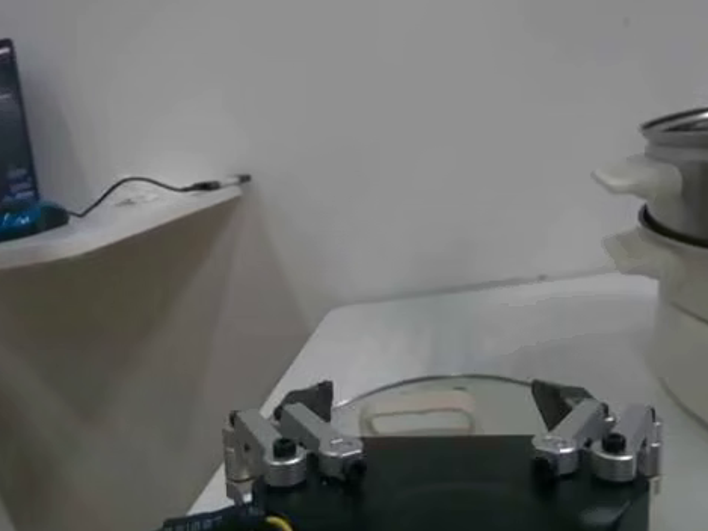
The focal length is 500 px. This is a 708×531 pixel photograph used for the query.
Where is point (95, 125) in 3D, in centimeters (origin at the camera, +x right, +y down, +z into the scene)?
(-38.5, -21.0, 79.0)

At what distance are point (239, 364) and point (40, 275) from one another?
36.8 cm

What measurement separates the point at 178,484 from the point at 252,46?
78.3 centimetres

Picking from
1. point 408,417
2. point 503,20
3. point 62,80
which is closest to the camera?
point 408,417

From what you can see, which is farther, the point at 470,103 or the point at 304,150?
the point at 304,150

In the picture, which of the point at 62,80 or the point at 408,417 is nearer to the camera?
the point at 408,417

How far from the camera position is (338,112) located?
698 mm

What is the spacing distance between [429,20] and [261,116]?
266 mm

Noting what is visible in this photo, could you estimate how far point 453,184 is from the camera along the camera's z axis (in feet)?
2.261

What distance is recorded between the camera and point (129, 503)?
1.004m

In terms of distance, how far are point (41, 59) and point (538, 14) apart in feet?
2.330

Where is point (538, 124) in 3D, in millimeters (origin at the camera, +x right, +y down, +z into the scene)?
(246, -188, 640)

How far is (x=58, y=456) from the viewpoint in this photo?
1006mm

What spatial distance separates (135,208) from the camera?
63.1 centimetres

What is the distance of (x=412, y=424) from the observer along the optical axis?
33.8 centimetres

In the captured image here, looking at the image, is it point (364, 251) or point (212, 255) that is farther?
point (212, 255)

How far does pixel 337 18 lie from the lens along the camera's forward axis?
664 mm

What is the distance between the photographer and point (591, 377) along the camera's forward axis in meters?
0.438

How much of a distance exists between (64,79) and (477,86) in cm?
60.7

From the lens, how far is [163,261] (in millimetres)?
829

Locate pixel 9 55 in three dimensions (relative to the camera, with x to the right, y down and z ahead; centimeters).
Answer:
(-49.5, -30.4, 77.6)

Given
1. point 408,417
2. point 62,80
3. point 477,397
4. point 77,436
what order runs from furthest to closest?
point 77,436, point 62,80, point 477,397, point 408,417

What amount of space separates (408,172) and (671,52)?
0.364m
